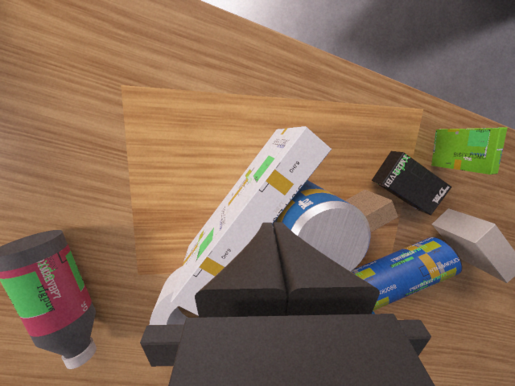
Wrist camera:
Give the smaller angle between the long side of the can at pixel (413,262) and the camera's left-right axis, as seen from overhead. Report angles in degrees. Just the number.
21

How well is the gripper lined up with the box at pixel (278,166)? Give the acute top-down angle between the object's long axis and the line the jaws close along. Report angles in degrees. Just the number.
52

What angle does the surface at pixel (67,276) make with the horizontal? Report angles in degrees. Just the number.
79

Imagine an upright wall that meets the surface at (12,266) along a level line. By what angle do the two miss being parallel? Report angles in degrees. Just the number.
82

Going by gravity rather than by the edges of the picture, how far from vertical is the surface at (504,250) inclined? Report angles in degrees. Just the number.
90

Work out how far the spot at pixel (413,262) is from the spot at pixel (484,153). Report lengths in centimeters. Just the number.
14.5

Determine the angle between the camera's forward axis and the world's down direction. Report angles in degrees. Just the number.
16

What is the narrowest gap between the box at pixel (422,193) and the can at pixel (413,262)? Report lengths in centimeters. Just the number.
3.6

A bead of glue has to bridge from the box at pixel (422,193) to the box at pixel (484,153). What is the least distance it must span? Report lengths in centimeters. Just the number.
1.4

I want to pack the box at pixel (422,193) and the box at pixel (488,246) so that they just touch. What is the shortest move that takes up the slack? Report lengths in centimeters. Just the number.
3.5

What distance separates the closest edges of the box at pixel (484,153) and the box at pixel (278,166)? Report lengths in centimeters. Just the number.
18.6

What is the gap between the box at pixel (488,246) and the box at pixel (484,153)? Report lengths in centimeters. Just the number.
7.0

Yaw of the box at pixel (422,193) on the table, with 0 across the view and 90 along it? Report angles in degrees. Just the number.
30

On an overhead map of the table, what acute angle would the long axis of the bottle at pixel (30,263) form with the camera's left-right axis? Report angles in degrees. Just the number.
81

